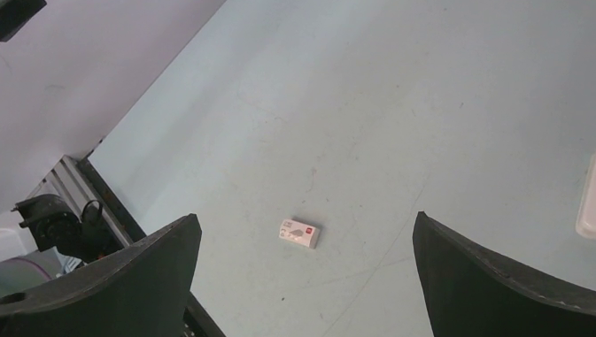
**How far back from the lens is the point at (483, 12), in mm? Tell me briefly.**
About 594 millimetres from the camera.

**Which is farther away in this picture, the point at (545, 221) or the point at (198, 263)? Tell me briefly.**
The point at (198, 263), I'd say.

**Need depth of the point at (336, 134) from the camera. (Unit: mm) Tell me briefly.**
610 millimetres.

**Guess how far the point at (475, 325) is from the lens. (Unit: mm) Tell me briefly.**
Depth: 92 millimetres.

**The point at (406, 34) is how far from the camera, in mm? Answer in a sentence.**
I'd estimate 642 millimetres.

**Is the point at (196, 9) at less than 2000 millimetres from the camera? Answer yes or no.**
yes

**For the log: distance between the point at (336, 134) and the point at (198, 263), in mm? Tell me briefly.**
Best guess: 301 millimetres.

